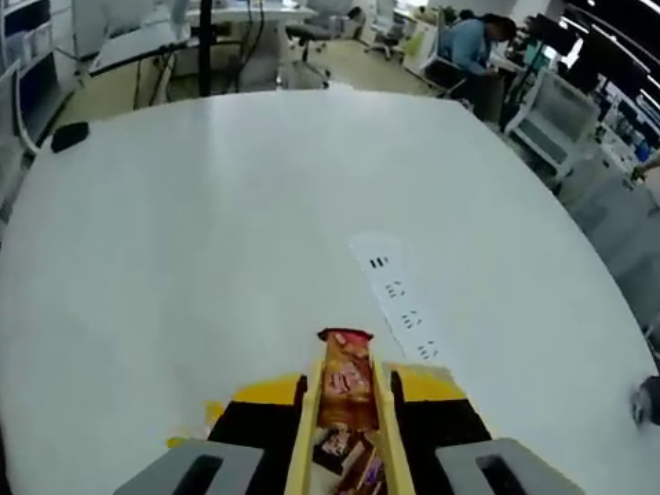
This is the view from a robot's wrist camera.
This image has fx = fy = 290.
How long would a straight line from the point at [514, 47] to the point at [404, 239] be? I need it in cm. Digits only.
Answer: 404.5
Determine whether the point at [221, 316] is located at a distance greater than 20 centimeters from the camera. True or false?
Answer: True.
Estimate, in the real 3D scene, the distance from the point at [339, 417] to the point at [221, 316]. I need it in cm. Digits only.
Answer: 21.5
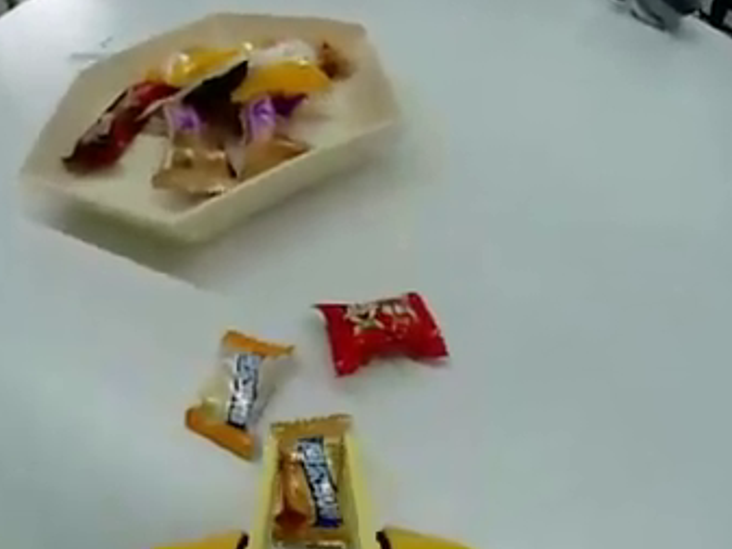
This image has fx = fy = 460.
How long would a straight line from the point at [55, 430] to the point at [87, 27] be? I need it in cm. Digits only.
Answer: 47.1
Determine whether the point at [524, 176] is located at a distance greater than 40 centimeters from the camera. True or false?
Answer: False.
Estimate, in the real 3D scene, the distance from the point at [561, 224] to the point at [524, 176]. I need it in cm. Digits only.
Answer: 3.5
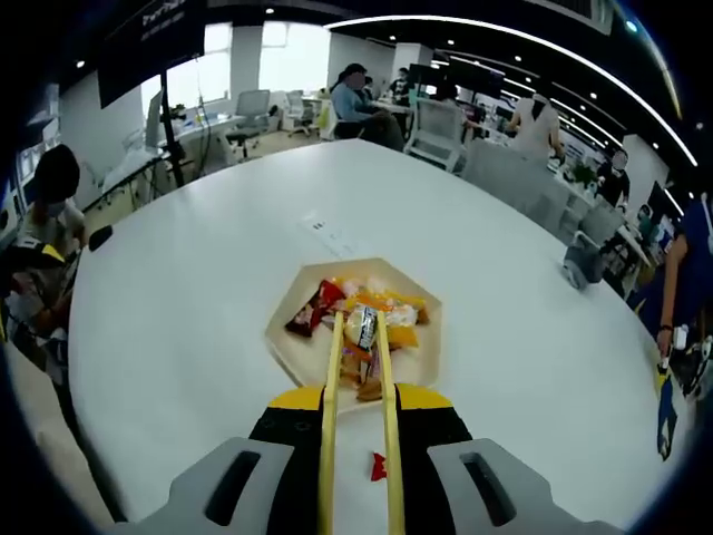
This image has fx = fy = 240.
How long would a straight line from the point at [275, 444] to the point at [361, 146] be? I need it in cm. Digits only.
Answer: 100.1
Determine whether the point at [174, 239] is located at a distance greater than 70 centimeters from the camera. True or false?
Answer: False.
Estimate, in the real 3D scene, the distance from the point at [498, 454] to the point at [355, 226]. I need it in cm. Digits only.
Answer: 43.2
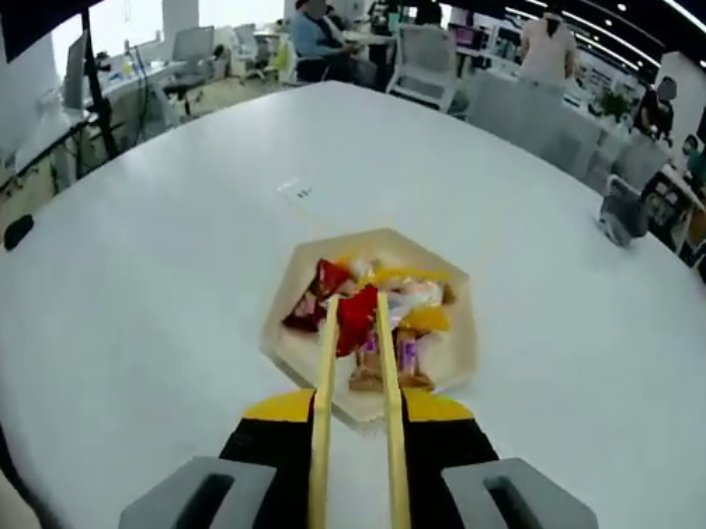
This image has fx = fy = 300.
How long would a straight line from the point at [525, 232] to the point at [583, 380] be? I need it in cm. Digits only.
Answer: 26.0
Determine whether the point at [381, 236] is located at a distance greater than 20 centimeters from the camera. True or false?
Answer: True.
Estimate, in the real 3D scene, the distance from the point at [466, 483] to the point at [399, 371]. I need it in cm. Digits only.
Answer: 19.5
